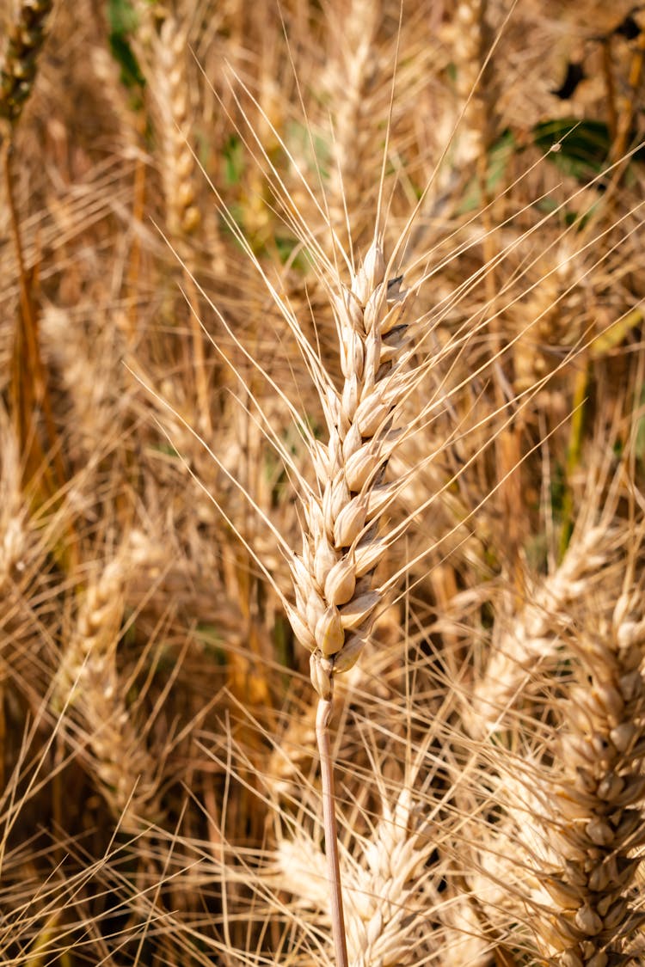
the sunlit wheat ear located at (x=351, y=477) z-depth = 30.7 cm
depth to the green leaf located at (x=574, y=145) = 54.6 cm
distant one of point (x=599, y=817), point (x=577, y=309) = point (x=577, y=309)
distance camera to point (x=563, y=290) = 46.2 cm
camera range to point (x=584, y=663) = 30.5 cm
